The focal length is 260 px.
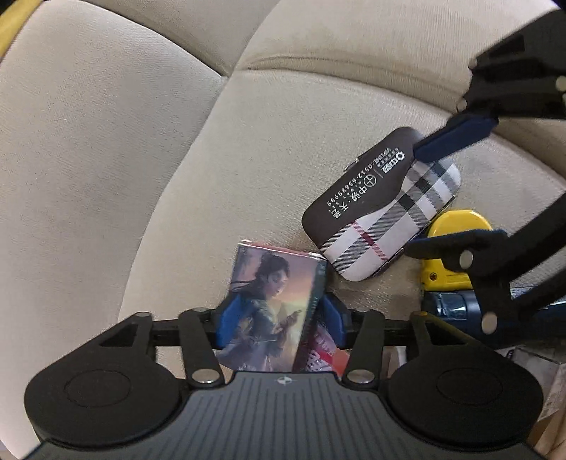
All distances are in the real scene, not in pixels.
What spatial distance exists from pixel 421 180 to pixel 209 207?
170 mm

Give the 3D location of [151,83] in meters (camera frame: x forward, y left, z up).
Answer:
(0.223, 0.146, 0.162)

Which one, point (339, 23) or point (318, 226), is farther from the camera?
point (339, 23)

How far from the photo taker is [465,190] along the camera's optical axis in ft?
0.474

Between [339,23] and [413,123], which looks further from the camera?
[339,23]

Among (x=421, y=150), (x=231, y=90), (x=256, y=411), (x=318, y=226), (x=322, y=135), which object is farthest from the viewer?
(x=231, y=90)

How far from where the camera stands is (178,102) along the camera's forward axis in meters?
0.255

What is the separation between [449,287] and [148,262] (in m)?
0.266

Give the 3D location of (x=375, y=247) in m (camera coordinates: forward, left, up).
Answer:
(0.138, -0.048, -0.008)

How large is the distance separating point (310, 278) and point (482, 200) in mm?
127

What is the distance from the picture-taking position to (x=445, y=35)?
0.156 m

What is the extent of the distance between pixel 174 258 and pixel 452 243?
0.223 metres

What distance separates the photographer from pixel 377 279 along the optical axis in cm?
15.9

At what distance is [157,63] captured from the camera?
0.219 meters

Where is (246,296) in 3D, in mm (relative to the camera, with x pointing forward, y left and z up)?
(141, 22, -35)

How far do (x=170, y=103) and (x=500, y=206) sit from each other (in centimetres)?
32.4

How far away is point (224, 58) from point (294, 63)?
0.381ft

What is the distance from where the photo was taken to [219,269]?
0.684ft

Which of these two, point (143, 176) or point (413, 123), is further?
point (143, 176)

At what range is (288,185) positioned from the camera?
195 mm

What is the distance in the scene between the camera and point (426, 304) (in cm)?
13.2

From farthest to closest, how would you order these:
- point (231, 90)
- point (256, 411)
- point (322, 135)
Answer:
1. point (231, 90)
2. point (322, 135)
3. point (256, 411)

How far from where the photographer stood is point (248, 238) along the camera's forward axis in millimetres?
202
